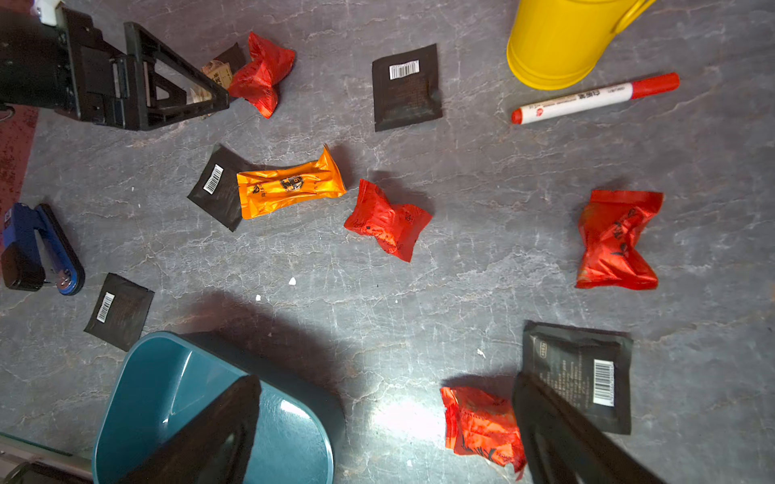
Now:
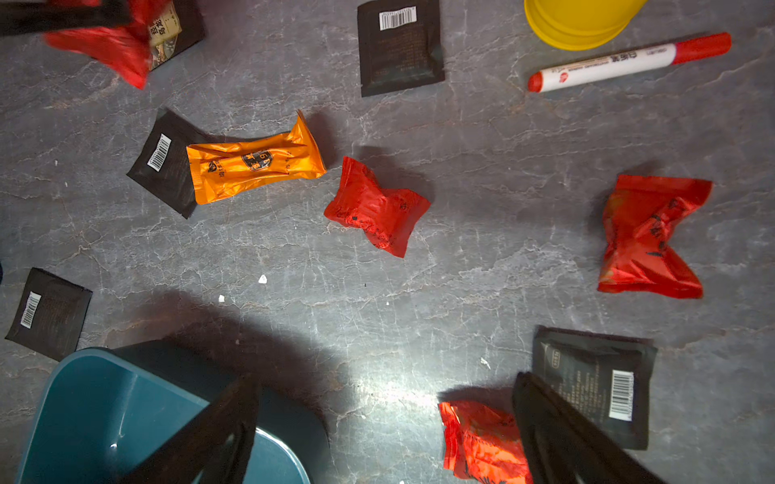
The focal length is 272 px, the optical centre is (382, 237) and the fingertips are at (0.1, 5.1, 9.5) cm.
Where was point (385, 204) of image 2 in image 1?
[393, 216]
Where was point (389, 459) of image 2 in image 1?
[398, 440]
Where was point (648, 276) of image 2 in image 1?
[615, 273]
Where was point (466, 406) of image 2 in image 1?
[463, 389]
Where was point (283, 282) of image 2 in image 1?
[309, 283]
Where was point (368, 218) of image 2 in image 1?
[379, 227]
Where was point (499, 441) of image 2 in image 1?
[490, 415]
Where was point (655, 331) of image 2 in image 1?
[632, 325]
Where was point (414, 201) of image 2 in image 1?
[417, 214]
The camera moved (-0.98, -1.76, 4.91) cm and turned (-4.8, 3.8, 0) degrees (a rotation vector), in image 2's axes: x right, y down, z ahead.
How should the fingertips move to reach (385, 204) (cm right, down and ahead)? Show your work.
Match in image 1: (393, 216)
Lens distortion: small, but non-square pixels can throw off triangulation
Estimated depth ≈ 22.0 cm
Right of the camera ≈ 0.3 cm
Down from the camera ≈ -2.5 cm
Offset = (right, down, depth) − fingertips = (0.3, -2.5, 22.0) − (0.1, 5.1, 9.5) = (0.2, -7.6, 12.5) cm
Between the fingers? no
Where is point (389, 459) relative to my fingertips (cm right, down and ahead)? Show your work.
Match in image 1: (398, 440)
Lens distortion: small
With the camera's turn undone = (398, 440) rotated by (4.8, -3.8, 0) degrees = (380, 406)
Parallax in y = 406 − 459 = -53 px
Pixels from centre = 406 − 237 = 169 px
Depth = (focal length × move down − pixels from centre × move ahead) ÷ parallax = (272 × (-1.76) − 169 × 4.91) ÷ (-53) = (-478.72 − 829.79) ÷ (-53) = -1308.51 ÷ (-53) = 24.7 cm
Right of the camera ≈ 0.7 cm
Down from the camera ≈ 18.8 cm
Offset = (right, down, depth) − fingertips = (0.7, 18.8, 24.7) − (0.1, 5.1, 9.5) = (0.6, 13.7, 15.2) cm
Between the fingers? no
